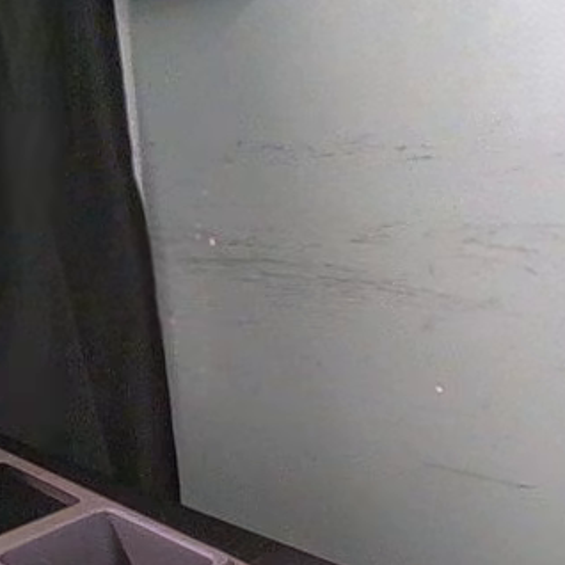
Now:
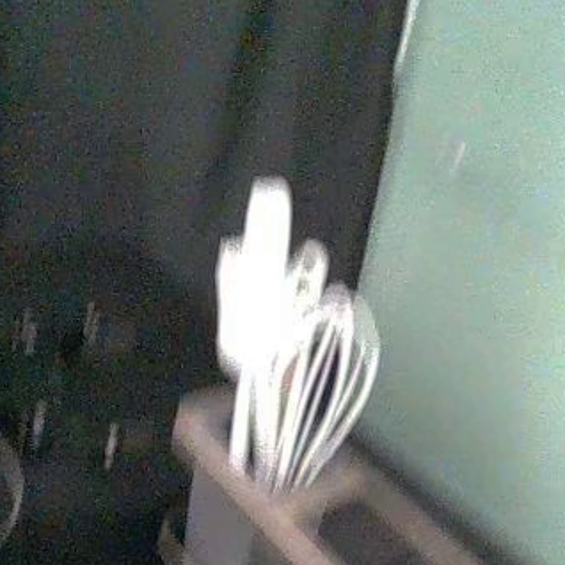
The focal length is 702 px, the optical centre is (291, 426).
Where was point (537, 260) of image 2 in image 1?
[304, 307]
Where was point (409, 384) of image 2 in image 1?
[243, 466]
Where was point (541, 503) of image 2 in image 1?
[393, 536]
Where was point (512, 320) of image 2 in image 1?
[305, 370]
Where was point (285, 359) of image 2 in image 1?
out of view
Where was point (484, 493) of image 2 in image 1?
[343, 547]
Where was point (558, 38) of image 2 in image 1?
[251, 116]
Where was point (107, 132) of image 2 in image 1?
out of view
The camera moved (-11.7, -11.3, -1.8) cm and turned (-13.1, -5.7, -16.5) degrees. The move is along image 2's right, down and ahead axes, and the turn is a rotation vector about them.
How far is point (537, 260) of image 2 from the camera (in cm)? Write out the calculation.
In image 1: (304, 307)
Lens distortion: small
With the camera's turn undone = (304, 307) rotated by (13.1, 5.7, 16.5) degrees = (437, 152)
Parallax in y = 152 - 260 = -108 px
Pixels from centre = 152 - 426 = -274 px
Depth = (focal length · move down - pixels from centre · move ahead) / parallax = (702 · (-11.3) - (-274) · (-1.8)) / (-108) = (-7932.6 - 493.2) / (-108) = -8425.8 / (-108) = 78.0 cm
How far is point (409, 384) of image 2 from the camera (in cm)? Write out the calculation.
In image 1: (243, 466)
Lens distortion: small
With the camera's turn undone = (243, 466) rotated by (13.1, 5.7, 16.5) degrees = (326, 301)
Parallax in x = 326 - 409 = -83 px
Pixels from centre = 326 - 291 = 35 px
Depth = (focal length · move right - pixels from centre · move ahead) / parallax = (702 · (-11.7) - 35 · (-1.8)) / (-83) = (-8213.4 - (-63)) / (-83) = -8150.4 / (-83) = 98.2 cm
